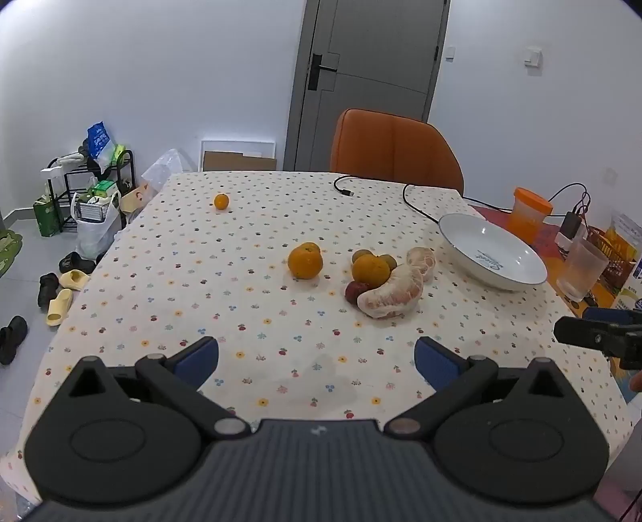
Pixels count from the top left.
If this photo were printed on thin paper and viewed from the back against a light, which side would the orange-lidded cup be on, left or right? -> left
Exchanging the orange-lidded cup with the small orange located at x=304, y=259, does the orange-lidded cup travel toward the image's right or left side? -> left
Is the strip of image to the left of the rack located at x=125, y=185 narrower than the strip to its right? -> yes
